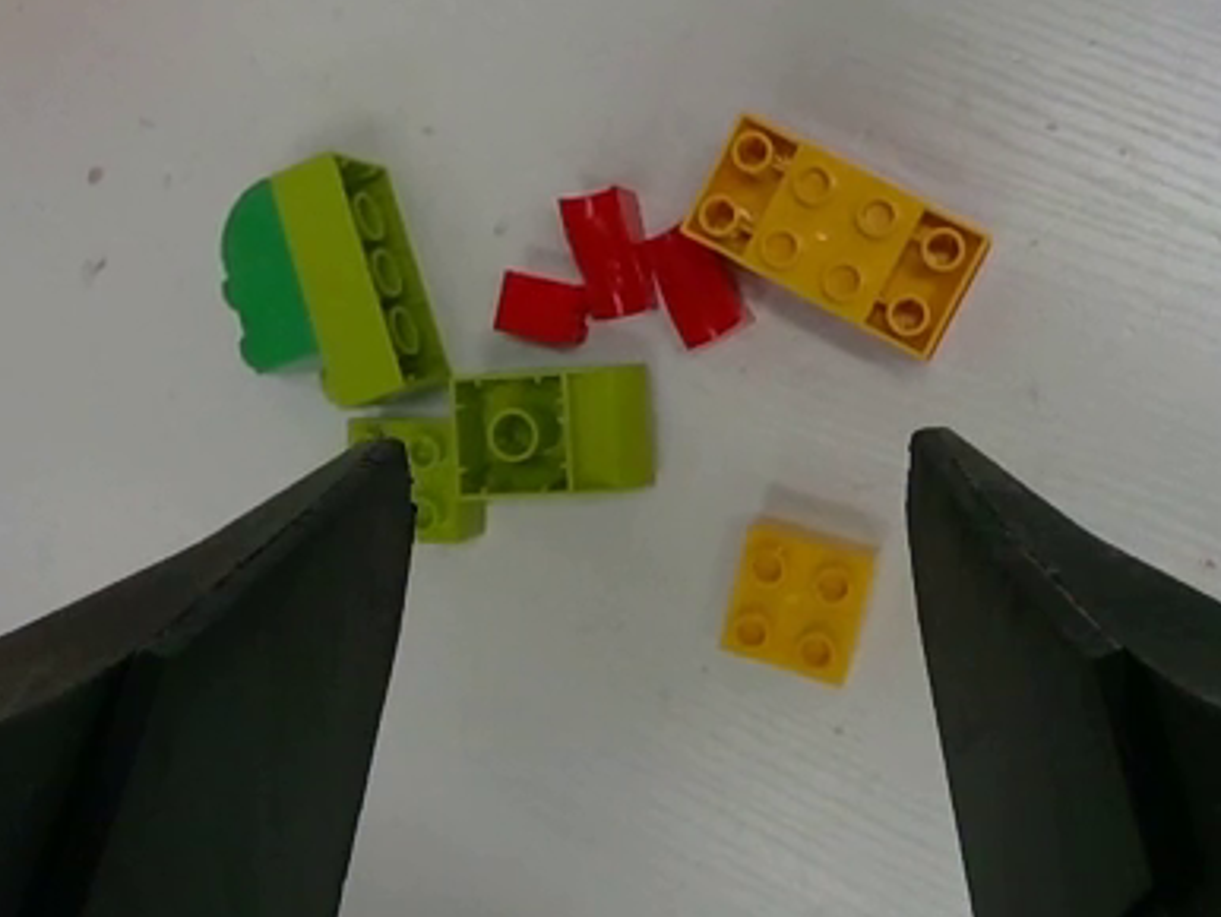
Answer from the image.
The side of the image the lime brick at [533, 437] must move toward to reach the small yellow brick at [801, 599] is the right.
Measured against the lime brick at [533, 437], the yellow plate at [842, 235] falls to the right in the image.
The way the lime brick at [533, 437] must go, vertically in the frame, to land at the yellow plate at [842, 235] is up.
